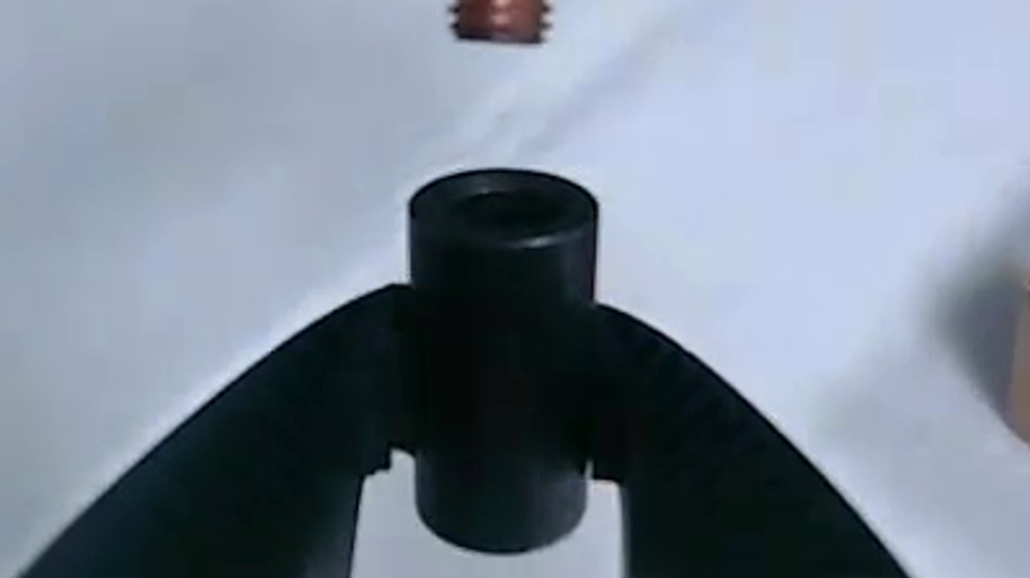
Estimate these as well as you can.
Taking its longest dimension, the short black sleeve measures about 5 cm.
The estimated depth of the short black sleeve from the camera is 13 cm.
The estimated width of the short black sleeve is 2 cm.
